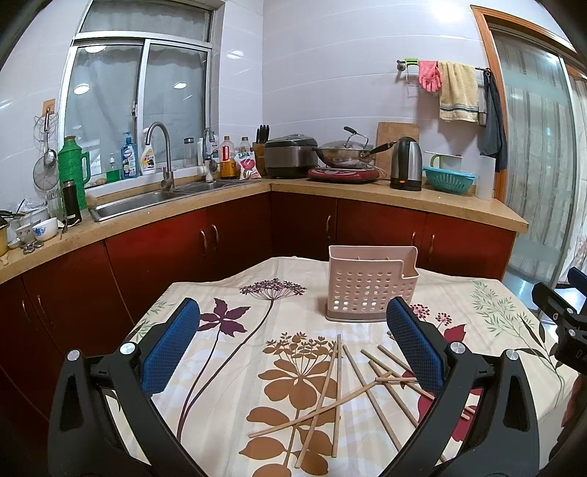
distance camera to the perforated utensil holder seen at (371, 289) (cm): 40.3
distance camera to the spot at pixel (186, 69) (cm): 117.8
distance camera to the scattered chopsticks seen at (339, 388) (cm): 28.5
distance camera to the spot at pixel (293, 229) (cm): 108.4
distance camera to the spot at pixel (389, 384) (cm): 27.9
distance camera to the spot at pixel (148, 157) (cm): 105.8
